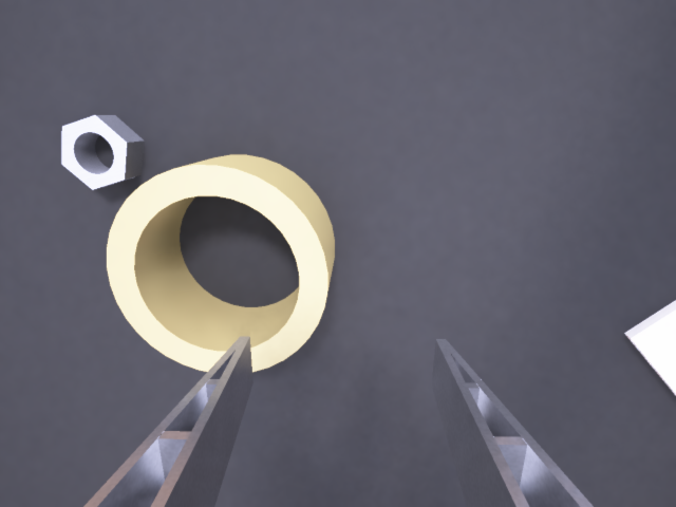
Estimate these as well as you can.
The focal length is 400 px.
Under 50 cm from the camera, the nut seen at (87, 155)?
Yes.
